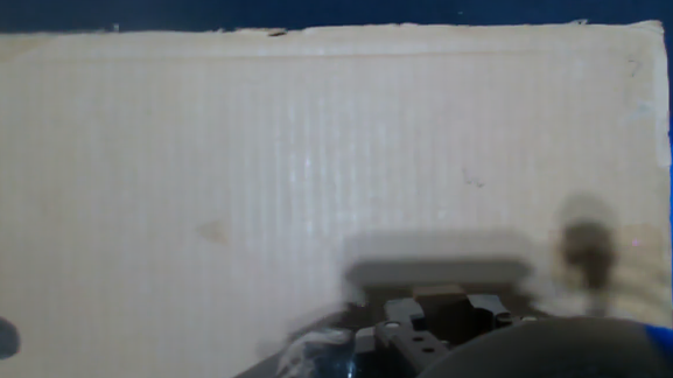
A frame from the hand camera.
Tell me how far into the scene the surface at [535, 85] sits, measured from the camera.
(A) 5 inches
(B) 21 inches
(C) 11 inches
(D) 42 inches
C
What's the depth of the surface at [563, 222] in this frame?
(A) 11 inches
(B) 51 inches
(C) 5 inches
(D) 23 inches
A
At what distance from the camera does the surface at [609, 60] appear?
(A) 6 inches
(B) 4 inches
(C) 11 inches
C
